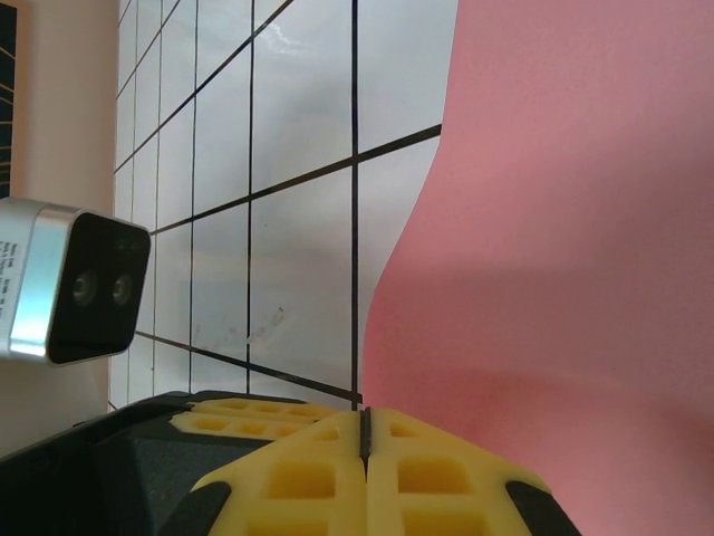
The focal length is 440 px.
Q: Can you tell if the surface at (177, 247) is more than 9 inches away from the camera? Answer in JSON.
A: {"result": true}
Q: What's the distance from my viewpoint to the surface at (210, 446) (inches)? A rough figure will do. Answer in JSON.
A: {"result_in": 4}
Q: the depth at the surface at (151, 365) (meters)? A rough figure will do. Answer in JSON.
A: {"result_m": 0.42}
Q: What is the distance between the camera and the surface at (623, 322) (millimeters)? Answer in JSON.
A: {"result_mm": 107}
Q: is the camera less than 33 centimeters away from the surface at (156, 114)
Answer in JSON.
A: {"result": false}
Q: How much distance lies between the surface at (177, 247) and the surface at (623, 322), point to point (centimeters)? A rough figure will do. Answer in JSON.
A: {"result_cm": 34}
